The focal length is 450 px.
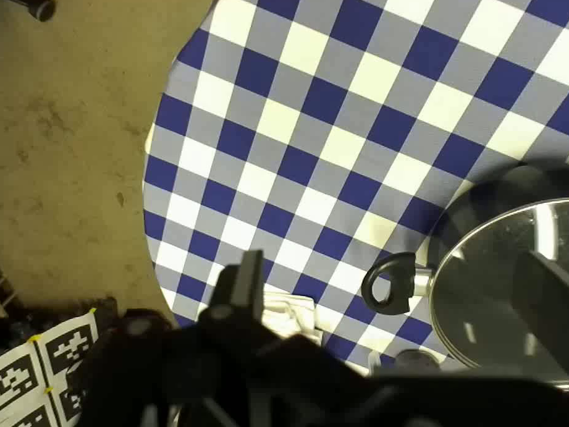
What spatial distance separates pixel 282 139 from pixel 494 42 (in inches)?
9.56

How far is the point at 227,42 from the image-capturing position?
49.4 cm

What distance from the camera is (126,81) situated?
1.388 metres

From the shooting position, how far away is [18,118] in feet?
5.053

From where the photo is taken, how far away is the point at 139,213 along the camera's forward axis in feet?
5.364

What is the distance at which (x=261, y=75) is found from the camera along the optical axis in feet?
1.652

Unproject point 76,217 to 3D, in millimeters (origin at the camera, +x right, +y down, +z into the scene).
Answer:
(-765, 16, 1705)

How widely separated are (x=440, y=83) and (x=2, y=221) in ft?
6.023

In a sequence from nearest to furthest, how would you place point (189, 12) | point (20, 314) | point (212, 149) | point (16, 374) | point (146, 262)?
1. point (212, 149)
2. point (189, 12)
3. point (16, 374)
4. point (146, 262)
5. point (20, 314)

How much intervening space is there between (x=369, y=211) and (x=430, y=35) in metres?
0.214

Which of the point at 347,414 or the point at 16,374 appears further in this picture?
the point at 16,374

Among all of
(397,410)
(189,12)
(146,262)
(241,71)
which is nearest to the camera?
(397,410)

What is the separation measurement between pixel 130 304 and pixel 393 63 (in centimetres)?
169.5

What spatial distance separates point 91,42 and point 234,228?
1.023 metres

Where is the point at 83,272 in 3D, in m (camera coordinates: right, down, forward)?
(-0.803, 0.238, 1.848)

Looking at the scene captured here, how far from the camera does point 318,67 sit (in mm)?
484

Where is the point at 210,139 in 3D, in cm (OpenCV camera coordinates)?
(-9.0, -9.1, 55.9)

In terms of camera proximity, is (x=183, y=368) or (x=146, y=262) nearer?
(x=183, y=368)

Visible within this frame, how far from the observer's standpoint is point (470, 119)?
1.557ft

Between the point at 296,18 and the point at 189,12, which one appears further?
the point at 189,12

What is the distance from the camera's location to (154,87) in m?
1.377

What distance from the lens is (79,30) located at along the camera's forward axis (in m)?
1.341

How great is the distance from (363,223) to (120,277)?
1.475m
